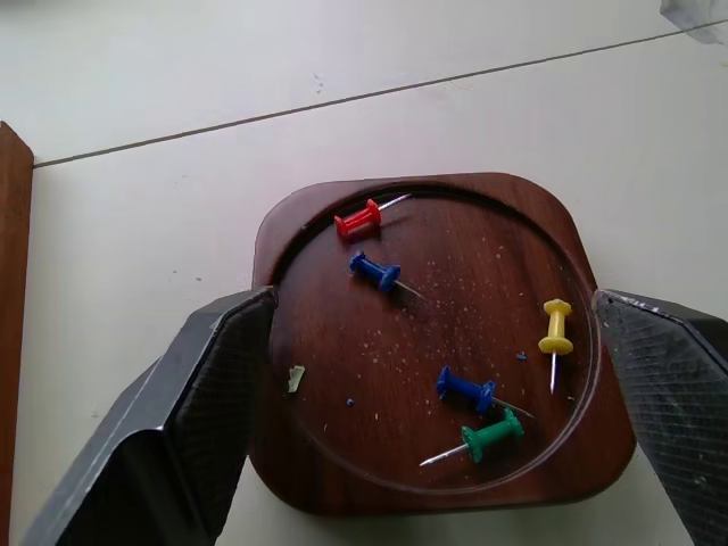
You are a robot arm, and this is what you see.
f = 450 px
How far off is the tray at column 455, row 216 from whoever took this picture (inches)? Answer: It's 6.1 inches away.
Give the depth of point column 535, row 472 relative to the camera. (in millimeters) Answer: Looks like 112 millimeters.
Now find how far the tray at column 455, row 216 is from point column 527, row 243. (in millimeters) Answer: It's about 26 millimeters.
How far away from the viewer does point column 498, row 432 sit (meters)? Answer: I'd say 0.117 meters.
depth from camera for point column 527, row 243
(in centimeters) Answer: Maybe 15.0 centimeters.
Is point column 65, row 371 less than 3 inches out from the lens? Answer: no
